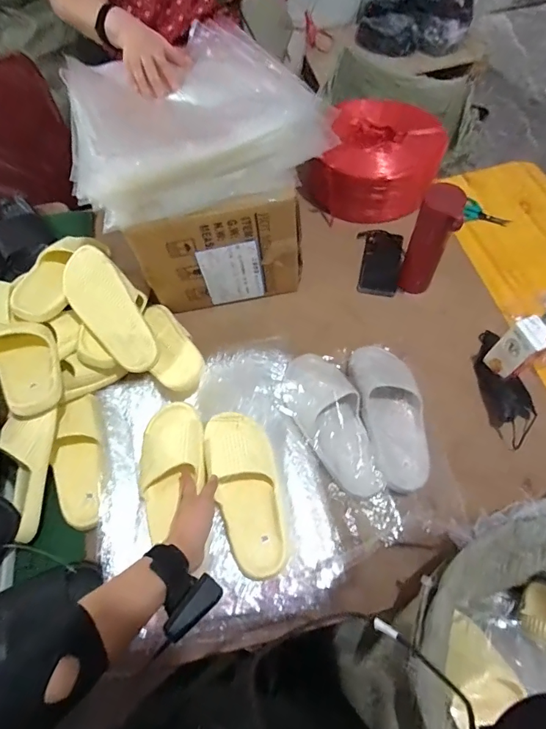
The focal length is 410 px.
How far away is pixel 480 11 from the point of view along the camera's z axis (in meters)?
2.124

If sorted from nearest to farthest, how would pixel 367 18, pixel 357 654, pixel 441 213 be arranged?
pixel 357 654 → pixel 441 213 → pixel 367 18

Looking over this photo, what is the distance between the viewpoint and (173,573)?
0.460 m

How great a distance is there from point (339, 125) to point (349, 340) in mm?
462

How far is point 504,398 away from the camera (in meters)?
0.687

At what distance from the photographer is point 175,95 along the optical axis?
2.351ft

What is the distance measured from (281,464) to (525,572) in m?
0.374

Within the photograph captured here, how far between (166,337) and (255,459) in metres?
0.271

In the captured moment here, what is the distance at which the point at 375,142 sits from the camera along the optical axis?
0.860 metres

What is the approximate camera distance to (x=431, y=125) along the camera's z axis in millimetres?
837

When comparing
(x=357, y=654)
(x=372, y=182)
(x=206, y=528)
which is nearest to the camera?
(x=206, y=528)

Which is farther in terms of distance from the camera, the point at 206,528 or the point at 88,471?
the point at 88,471

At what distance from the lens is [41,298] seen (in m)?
0.732

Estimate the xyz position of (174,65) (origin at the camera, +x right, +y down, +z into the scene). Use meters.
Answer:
(-0.174, -0.529, 0.731)

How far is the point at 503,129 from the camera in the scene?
1.796 meters

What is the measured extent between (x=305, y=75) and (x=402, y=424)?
2.067 meters

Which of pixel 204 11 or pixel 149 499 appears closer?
pixel 149 499

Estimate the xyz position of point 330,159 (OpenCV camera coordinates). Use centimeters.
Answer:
(11.5, -40.7, 81.9)

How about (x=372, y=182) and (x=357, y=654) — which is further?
(x=372, y=182)

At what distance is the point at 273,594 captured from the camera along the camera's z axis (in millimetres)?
593

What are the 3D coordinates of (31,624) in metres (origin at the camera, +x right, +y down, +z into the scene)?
(-0.350, 0.376, 0.598)

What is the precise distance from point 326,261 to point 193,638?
2.310 feet

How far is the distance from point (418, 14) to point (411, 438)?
81.42 inches
